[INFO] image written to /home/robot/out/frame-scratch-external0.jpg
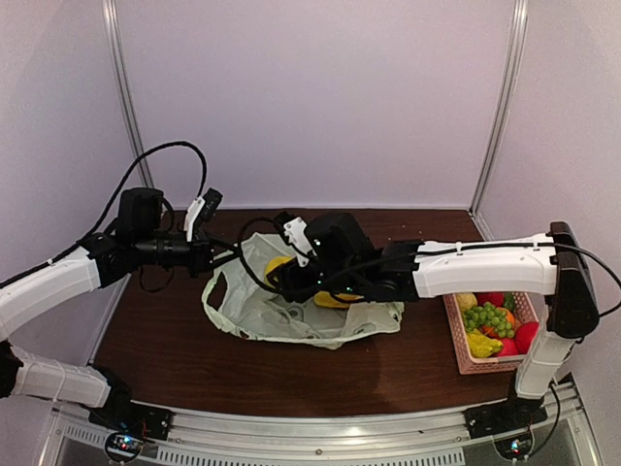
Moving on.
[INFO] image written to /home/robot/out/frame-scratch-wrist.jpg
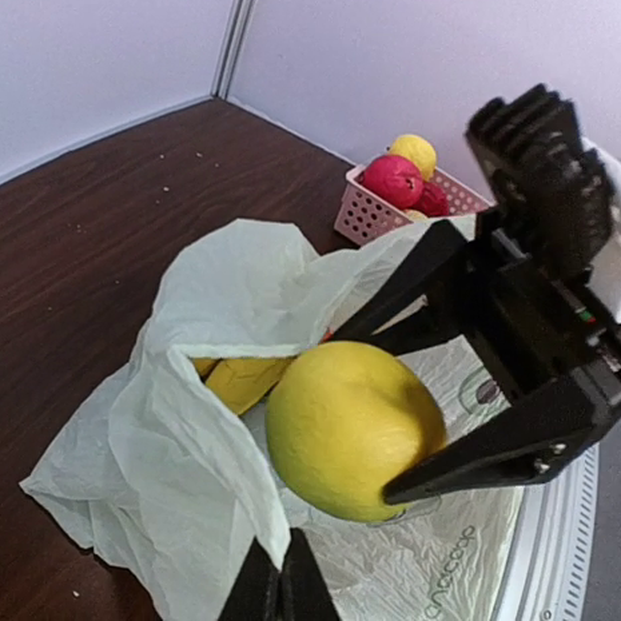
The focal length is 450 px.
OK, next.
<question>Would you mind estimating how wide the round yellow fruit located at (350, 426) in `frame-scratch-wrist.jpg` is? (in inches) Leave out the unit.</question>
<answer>2.2</answer>
